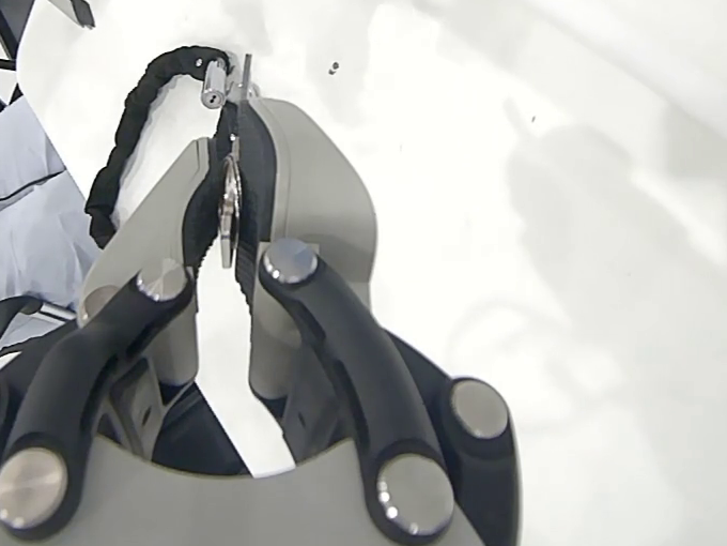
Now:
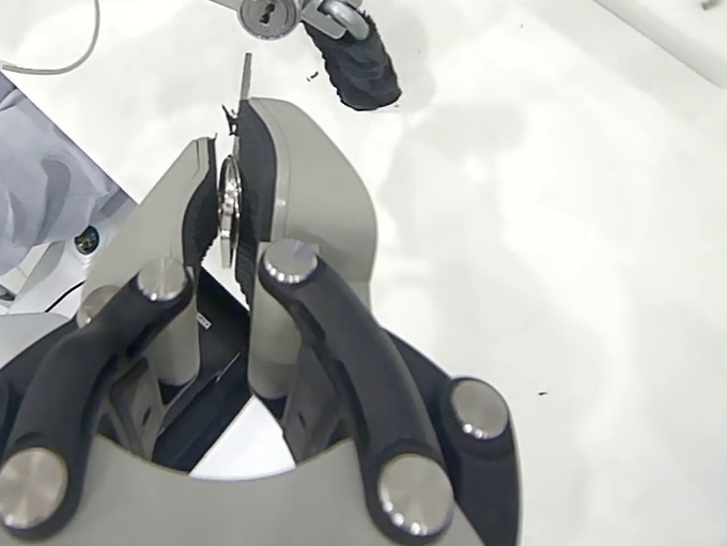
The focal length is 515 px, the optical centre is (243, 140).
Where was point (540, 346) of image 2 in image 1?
out of view
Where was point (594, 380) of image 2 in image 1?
out of view
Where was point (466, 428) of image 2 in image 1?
on the gripper
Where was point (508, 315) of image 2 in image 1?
hidden
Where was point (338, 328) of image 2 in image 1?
on the gripper
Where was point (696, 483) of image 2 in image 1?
out of view
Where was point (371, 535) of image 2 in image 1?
on the gripper
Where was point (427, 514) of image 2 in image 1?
on the gripper
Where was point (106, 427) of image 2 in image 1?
on the gripper
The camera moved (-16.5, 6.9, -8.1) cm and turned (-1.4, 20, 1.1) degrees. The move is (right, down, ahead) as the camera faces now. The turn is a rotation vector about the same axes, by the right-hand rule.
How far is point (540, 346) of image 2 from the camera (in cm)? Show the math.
Same point in image 1: out of view, so can't triangulate
Estimated depth ≈ 38.7 cm
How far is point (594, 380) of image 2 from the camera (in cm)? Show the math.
Same point in image 1: out of view, so can't triangulate
Estimated depth ≈ 37.1 cm
